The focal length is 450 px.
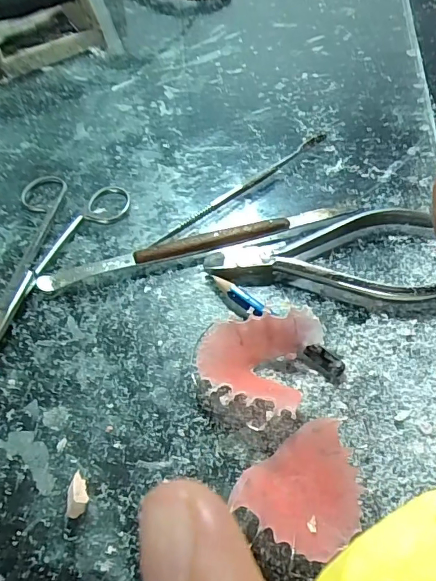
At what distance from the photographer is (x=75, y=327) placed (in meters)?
0.216

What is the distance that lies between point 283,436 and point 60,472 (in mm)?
89

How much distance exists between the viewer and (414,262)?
232mm

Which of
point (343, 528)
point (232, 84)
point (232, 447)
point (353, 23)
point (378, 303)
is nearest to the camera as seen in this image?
point (343, 528)

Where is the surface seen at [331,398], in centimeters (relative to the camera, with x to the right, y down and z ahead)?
(4.8, 4.6, 19.1)

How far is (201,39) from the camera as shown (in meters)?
0.384

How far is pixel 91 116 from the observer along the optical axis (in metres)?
0.323

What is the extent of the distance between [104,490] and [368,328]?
0.133 metres

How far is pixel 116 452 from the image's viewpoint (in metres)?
0.180

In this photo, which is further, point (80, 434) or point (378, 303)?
point (378, 303)

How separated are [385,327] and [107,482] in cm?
13.8

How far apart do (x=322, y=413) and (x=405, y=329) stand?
0.059m

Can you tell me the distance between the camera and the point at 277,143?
0.295m

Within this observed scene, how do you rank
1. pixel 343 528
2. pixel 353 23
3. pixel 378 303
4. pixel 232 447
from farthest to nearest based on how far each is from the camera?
pixel 353 23
pixel 378 303
pixel 232 447
pixel 343 528

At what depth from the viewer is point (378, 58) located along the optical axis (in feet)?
1.153

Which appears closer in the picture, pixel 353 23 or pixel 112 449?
pixel 112 449

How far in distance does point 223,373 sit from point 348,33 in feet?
1.073

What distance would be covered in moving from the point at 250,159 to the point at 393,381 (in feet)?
0.538

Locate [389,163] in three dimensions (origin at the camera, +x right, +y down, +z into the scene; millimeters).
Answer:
(106, -79, 279)

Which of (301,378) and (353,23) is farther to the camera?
(353,23)

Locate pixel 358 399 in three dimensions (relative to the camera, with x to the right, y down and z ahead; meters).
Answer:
(0.059, 0.046, 0.190)

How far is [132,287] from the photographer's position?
0.229 meters

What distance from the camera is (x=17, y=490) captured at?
17.3 centimetres
